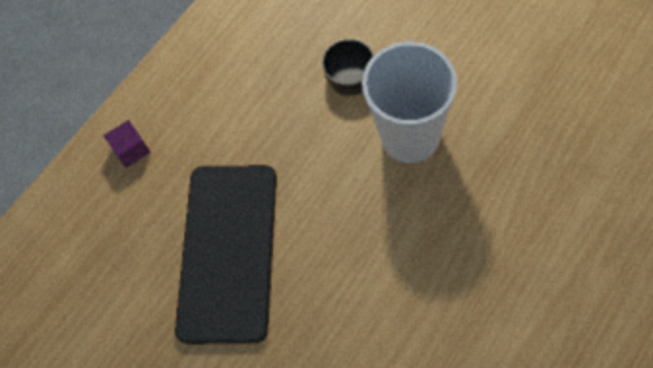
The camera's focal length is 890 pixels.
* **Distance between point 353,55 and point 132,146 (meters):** 0.211
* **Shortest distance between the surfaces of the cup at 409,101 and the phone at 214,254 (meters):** 0.094
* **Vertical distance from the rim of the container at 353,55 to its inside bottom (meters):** 0.023
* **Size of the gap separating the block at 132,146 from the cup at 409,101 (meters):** 0.198
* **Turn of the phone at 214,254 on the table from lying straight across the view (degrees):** 88
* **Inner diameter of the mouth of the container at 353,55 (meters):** 0.045
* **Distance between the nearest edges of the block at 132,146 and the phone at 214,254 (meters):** 0.045
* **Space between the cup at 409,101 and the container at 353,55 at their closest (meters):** 0.030
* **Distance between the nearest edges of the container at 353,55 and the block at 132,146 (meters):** 0.165
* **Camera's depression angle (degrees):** 67
